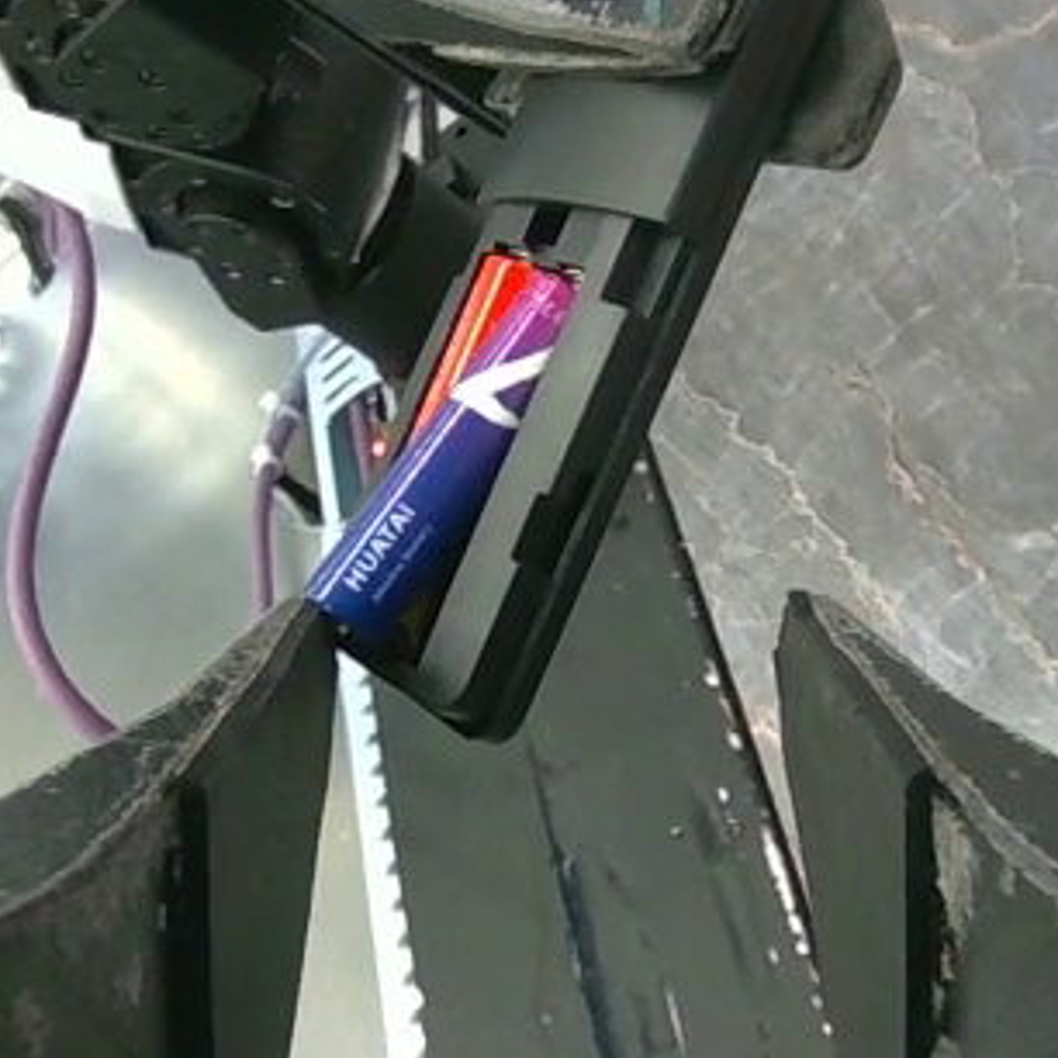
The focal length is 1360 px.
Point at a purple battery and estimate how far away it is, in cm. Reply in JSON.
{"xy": [416, 523], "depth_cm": 14.0}
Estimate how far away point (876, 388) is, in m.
0.369
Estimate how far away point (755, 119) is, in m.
0.139
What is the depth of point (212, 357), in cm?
59.1
